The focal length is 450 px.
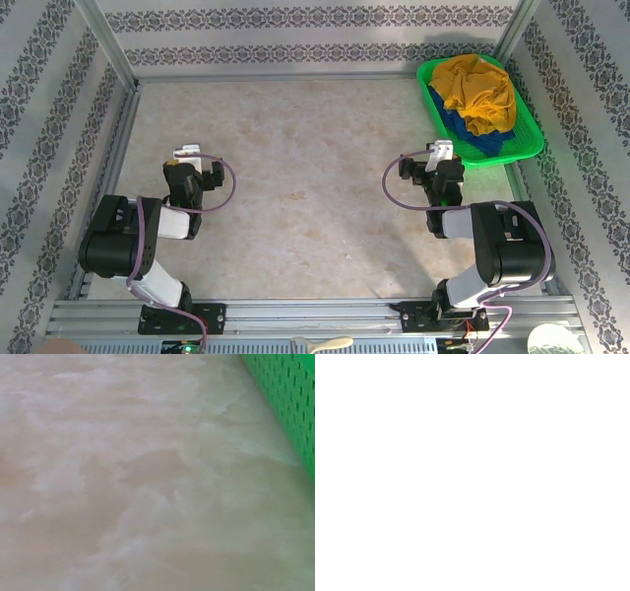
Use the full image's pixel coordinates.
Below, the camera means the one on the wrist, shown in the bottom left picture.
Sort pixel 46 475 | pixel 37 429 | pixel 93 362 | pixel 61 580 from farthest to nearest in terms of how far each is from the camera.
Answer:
pixel 93 362 → pixel 37 429 → pixel 46 475 → pixel 61 580

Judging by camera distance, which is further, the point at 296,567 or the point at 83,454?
the point at 83,454

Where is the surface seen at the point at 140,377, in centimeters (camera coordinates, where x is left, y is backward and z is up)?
(1.1, -30.1, 6.3)

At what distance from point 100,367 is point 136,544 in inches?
5.84

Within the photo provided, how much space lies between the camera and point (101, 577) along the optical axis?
0.653ft

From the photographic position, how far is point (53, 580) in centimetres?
19.9

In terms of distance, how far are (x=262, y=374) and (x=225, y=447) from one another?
0.047 meters

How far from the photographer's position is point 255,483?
236 mm

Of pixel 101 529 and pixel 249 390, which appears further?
pixel 249 390

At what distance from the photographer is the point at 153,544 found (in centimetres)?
21.1

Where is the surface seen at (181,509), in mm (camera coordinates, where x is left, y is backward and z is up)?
(-12, -224, -18)

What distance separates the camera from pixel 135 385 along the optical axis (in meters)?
0.295

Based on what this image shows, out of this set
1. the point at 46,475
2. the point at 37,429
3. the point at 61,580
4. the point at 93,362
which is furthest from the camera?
the point at 93,362

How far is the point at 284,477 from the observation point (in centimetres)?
23.8

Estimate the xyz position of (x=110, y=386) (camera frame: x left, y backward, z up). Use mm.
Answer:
(30, -295, 56)

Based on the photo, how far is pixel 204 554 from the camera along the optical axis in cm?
20.6

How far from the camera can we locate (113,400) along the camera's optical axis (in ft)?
0.935

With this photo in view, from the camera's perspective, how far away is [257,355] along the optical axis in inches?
9.96

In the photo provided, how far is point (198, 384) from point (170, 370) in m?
0.024

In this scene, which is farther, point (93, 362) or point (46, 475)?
point (93, 362)

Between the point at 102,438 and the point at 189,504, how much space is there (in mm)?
68

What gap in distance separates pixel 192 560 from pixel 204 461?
0.063 metres

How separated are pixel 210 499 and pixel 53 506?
7.9cm
